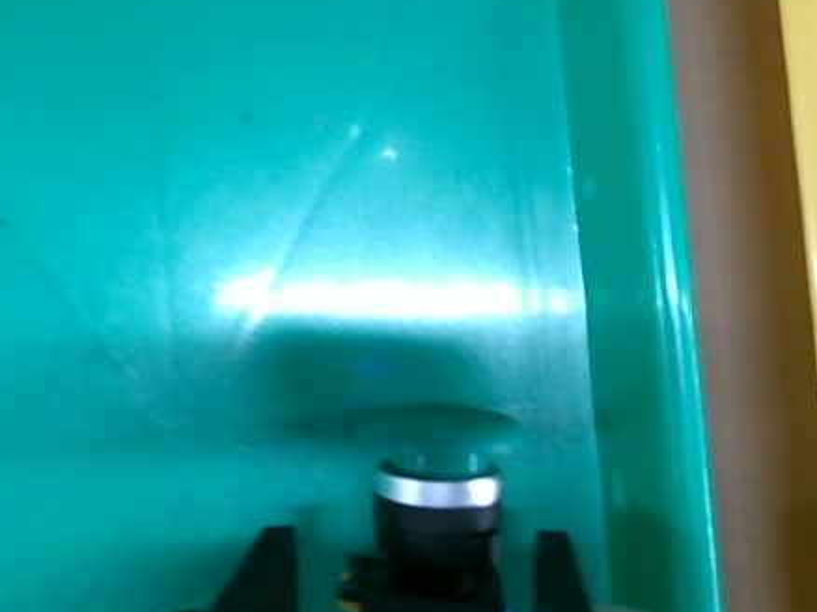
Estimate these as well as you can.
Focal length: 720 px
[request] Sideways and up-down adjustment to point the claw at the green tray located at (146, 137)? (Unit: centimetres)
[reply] Left by 7.1 centimetres, then up by 10.0 centimetres.
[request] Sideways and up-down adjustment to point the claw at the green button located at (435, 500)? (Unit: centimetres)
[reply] Right by 0.4 centimetres, then up by 1.7 centimetres.
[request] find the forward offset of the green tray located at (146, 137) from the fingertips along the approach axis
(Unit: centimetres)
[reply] 3.1 centimetres.
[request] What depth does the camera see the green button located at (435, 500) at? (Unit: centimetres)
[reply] 16.0 centimetres.
